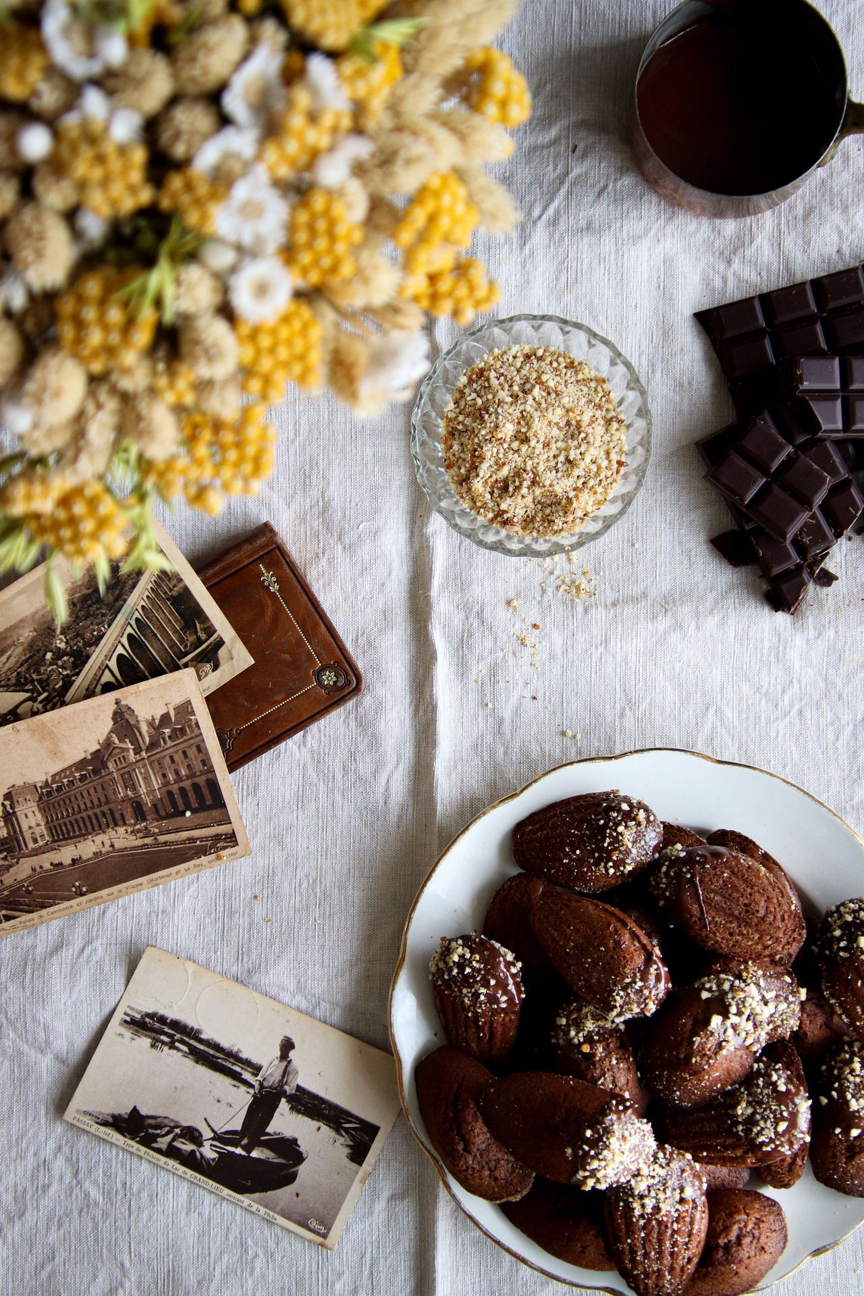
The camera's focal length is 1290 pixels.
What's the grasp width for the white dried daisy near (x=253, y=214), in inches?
The white dried daisy near (x=253, y=214) has a width of 1.0 inches.
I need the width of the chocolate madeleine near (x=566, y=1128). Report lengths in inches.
The span of the chocolate madeleine near (x=566, y=1128) from edge to edge is 1.7 inches.
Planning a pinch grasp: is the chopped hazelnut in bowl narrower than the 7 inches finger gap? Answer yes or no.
yes
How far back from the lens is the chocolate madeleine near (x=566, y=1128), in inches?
The z-distance from the camera to the chocolate madeleine near (x=566, y=1128) is 21.6 inches.
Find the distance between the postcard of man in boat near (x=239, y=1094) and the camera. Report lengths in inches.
The postcard of man in boat near (x=239, y=1094) sits 24.9 inches from the camera.
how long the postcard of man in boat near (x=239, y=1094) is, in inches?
Based on the photo, the length of the postcard of man in boat near (x=239, y=1094) is estimated at 5.8 inches.
